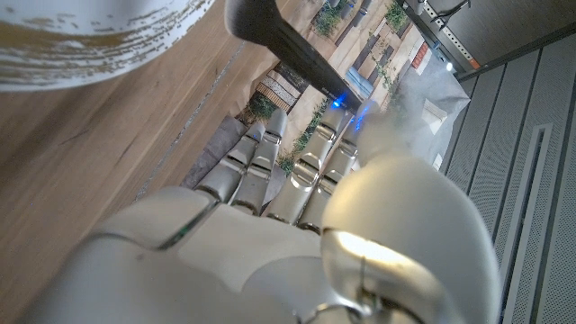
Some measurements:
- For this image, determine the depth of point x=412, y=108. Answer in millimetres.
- About 841 mm
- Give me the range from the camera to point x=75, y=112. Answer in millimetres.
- About 128 mm
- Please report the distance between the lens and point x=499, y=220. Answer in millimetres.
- About 1235 mm
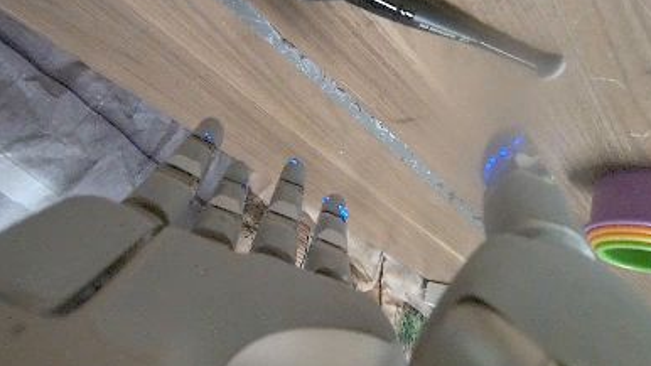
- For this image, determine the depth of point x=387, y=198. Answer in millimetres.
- About 480 mm
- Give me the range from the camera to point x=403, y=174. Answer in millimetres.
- About 407 mm
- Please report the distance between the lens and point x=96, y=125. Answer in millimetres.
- About 414 mm
